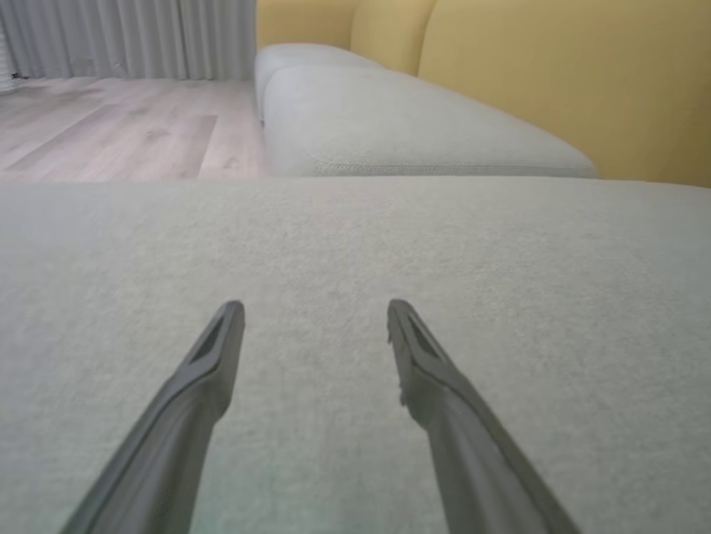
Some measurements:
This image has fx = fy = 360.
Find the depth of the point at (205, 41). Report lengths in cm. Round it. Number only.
294
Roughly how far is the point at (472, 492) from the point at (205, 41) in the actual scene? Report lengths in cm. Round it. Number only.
369
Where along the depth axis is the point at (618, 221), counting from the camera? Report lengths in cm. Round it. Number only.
33
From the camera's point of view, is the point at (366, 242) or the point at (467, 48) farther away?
point at (467, 48)
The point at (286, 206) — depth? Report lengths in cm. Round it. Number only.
30
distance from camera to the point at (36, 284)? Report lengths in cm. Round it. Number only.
19
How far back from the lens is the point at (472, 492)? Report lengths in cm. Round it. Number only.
6
